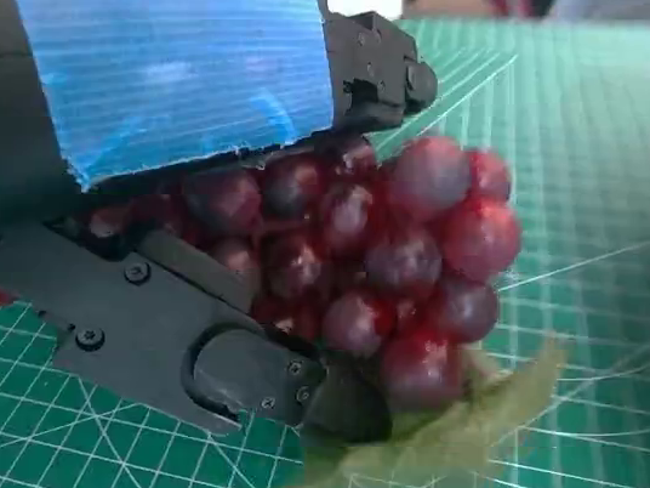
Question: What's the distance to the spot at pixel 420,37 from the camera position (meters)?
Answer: 0.262 m

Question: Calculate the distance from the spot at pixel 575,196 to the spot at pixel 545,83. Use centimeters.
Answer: 8.0 cm

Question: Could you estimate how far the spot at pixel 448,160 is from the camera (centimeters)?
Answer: 9.6 cm

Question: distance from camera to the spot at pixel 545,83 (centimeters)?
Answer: 21.8 cm

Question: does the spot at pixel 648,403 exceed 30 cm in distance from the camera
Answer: No

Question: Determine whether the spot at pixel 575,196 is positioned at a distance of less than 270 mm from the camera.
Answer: Yes

